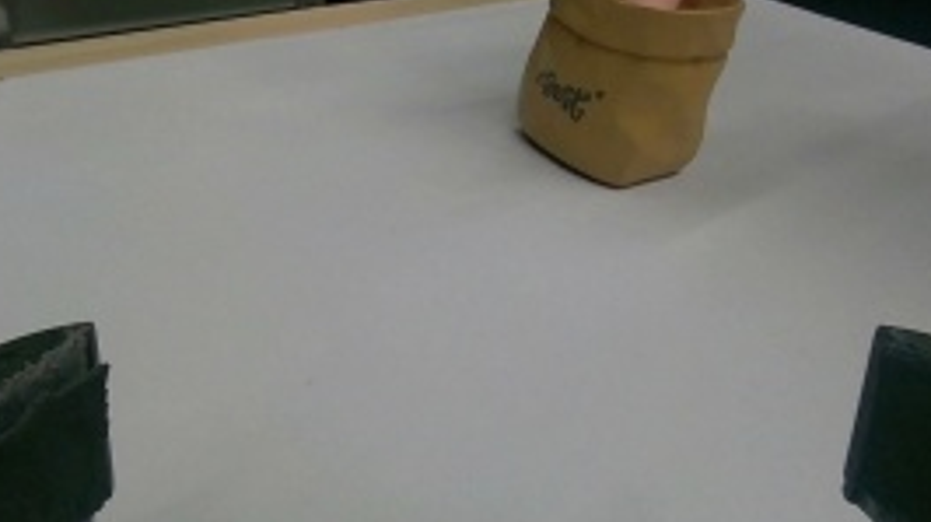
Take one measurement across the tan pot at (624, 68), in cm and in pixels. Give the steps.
True span ≈ 7.2 cm
Opposite edges: (589, 178), (644, 8)
Apparent span = √((644 - 589)² + (178 - 8)²) = 179 px
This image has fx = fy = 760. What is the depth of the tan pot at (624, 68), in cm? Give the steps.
Distance = focal length × true span / apparent span = 760 × 7.2 / 179 = 30.6 cm
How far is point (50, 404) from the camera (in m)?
0.074
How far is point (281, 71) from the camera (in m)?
0.401
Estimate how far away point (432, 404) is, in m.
0.217
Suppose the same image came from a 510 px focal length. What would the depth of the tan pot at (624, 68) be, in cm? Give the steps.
Distance = focal length × true span / apparent span = 510 × 7.2 / 179 = 20.5 cm
